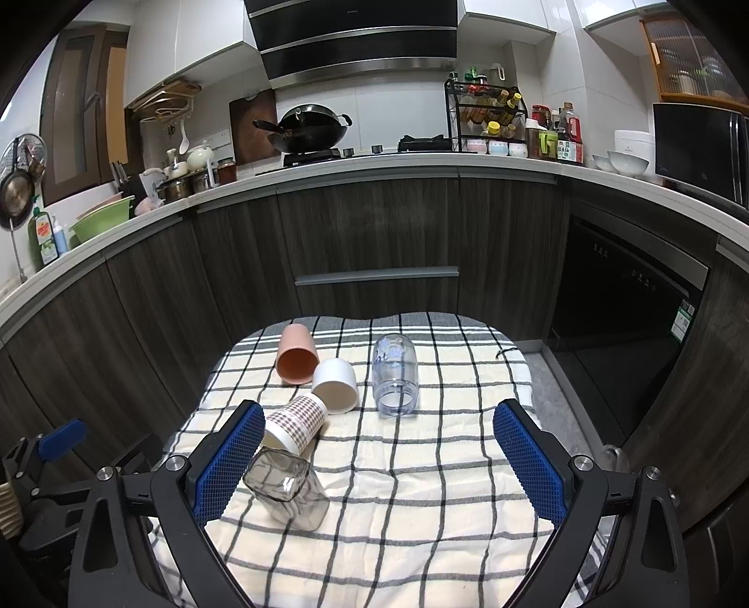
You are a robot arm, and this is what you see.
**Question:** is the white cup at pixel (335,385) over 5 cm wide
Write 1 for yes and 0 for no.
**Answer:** 1

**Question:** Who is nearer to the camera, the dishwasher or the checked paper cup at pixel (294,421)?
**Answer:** checked paper cup

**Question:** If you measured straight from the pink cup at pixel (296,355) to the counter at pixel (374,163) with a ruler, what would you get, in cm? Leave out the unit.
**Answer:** 61.4

